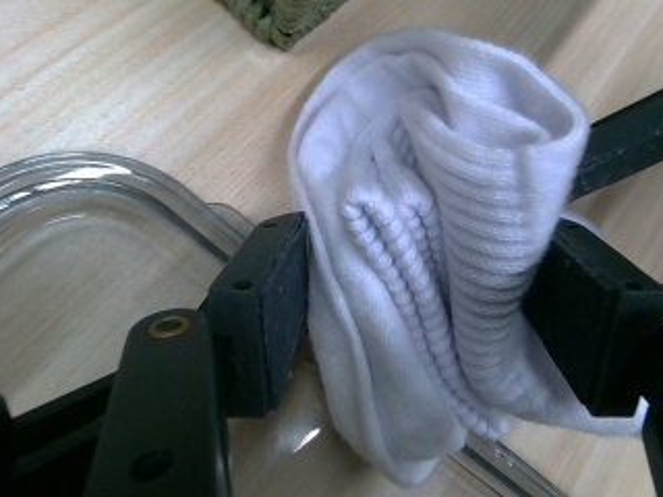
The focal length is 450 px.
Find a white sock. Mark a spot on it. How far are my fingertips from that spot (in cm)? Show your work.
Where the fingertips would meet: pixel (425, 256), depth ≈ 11.2 cm
White sock: pixel (438, 139), depth ≈ 8.3 cm
Ahead = object depth − fingertip depth = 8.3 − 11.2 = -2.9 cm
Right of the fingertips ≈ 0.0 cm
Down from the fingertips ≈ -2.2 cm
Straight-line distance = √(ahead² + right² + down²) = √((-2.9)² + 0.0² + (-2.2)²) = 3.6 cm
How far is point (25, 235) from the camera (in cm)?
9.6
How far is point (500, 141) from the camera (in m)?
0.085
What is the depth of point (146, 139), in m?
0.109
